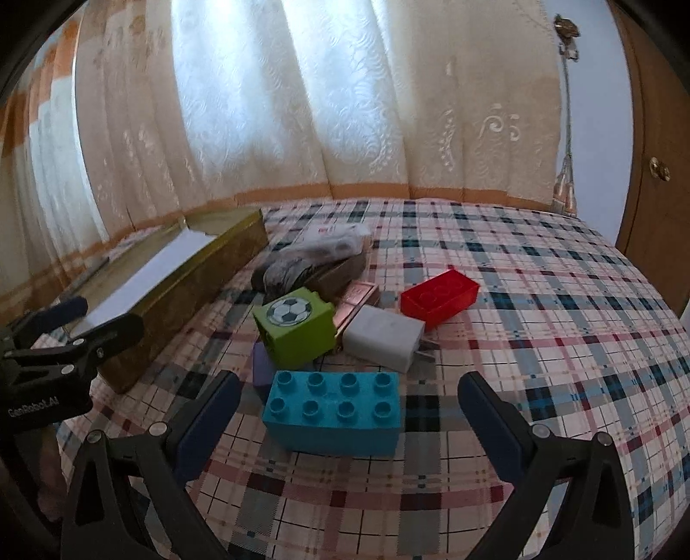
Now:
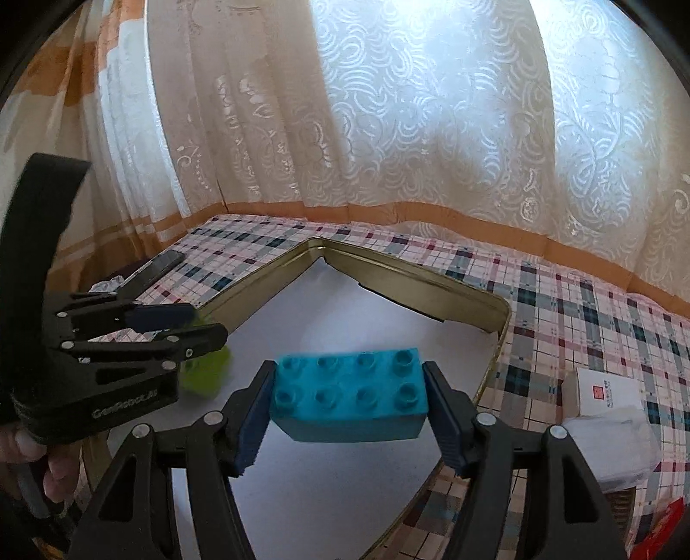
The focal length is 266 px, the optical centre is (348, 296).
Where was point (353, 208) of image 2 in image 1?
[210, 203]
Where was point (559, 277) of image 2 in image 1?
[339, 203]
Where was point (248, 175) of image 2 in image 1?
[146, 198]
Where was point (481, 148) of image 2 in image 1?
[272, 145]
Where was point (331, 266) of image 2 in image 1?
[191, 229]
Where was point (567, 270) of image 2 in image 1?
[349, 199]
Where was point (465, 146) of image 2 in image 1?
[264, 146]
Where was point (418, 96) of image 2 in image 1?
[238, 125]
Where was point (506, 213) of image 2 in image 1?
[294, 177]
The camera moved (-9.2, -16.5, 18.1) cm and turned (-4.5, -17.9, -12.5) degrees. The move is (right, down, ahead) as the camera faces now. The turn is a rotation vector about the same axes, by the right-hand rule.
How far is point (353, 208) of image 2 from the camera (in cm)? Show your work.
In image 1: (210, 203)
Lens distortion: too large to triangulate
Depth: about 37.6 cm
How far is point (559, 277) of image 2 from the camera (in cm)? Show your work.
In image 1: (339, 203)
Lens distortion: too large to triangulate
Depth: about 24.6 cm
